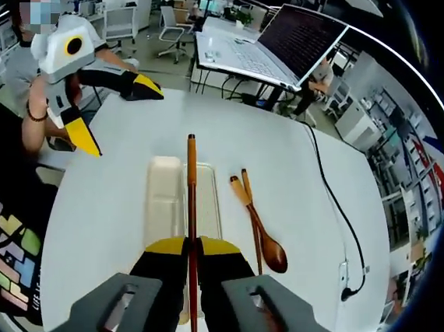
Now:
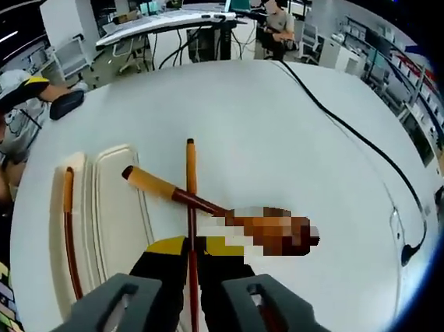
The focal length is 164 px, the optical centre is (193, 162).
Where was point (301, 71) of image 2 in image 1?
[322, 142]
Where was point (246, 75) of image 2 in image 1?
[285, 135]
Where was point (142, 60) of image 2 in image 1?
[182, 52]
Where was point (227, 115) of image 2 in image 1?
[268, 166]
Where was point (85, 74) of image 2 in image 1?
[125, 43]
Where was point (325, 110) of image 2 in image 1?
[324, 181]
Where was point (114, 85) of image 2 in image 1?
[187, 94]
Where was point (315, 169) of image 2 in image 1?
[304, 218]
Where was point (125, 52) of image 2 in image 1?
[171, 39]
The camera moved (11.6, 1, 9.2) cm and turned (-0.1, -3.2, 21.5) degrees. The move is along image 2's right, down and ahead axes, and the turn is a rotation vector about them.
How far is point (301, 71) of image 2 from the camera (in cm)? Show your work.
Same point in image 1: (322, 142)
Lens distortion: too large to triangulate
Depth by eye: about 30.4 cm
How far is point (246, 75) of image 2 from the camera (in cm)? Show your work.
Same point in image 1: (285, 135)
Lens distortion: too large to triangulate
Depth by eye: about 27.7 cm
